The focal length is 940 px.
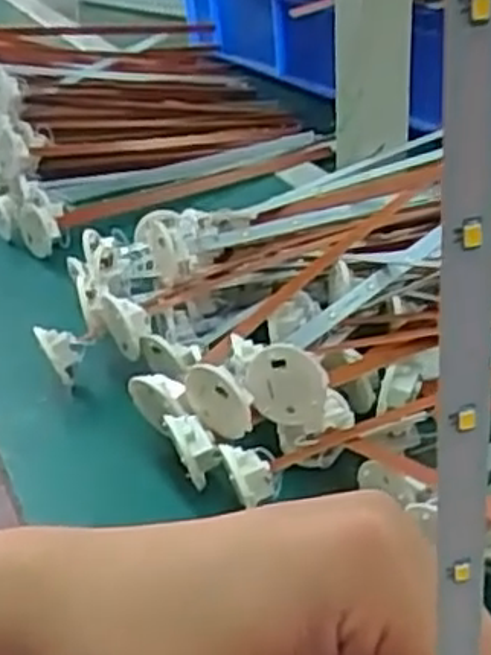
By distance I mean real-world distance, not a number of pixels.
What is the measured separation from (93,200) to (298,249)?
25.7 centimetres

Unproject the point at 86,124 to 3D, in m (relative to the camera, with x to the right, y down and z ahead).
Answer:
(-0.146, -0.187, 0.885)

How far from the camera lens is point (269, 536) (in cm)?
21.3

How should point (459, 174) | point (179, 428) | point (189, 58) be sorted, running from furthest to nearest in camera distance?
1. point (189, 58)
2. point (179, 428)
3. point (459, 174)

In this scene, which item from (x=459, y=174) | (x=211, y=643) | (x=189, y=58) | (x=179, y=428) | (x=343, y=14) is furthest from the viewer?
(x=189, y=58)

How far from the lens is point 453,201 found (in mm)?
138

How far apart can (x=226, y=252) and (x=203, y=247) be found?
0.046ft

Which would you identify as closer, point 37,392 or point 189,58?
point 37,392

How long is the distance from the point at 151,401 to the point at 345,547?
26.2 cm

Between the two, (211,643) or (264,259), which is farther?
(264,259)

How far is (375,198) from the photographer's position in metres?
0.597

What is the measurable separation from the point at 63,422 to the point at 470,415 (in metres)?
0.403

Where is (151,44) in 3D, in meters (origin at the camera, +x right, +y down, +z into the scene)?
(-0.101, -0.307, 1.046)

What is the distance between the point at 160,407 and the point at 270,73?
2.314 feet

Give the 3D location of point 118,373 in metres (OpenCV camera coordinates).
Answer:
(-0.072, 0.027, 0.543)

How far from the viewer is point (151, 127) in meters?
0.867

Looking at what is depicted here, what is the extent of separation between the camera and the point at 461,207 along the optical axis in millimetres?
139

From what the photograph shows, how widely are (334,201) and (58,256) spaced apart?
0.743 feet

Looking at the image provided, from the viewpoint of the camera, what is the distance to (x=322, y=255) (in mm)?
544

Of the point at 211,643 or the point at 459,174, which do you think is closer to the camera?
the point at 459,174

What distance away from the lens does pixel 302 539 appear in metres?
0.210

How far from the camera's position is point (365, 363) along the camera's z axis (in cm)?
46.6

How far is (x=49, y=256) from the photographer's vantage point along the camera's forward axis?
71.0 centimetres
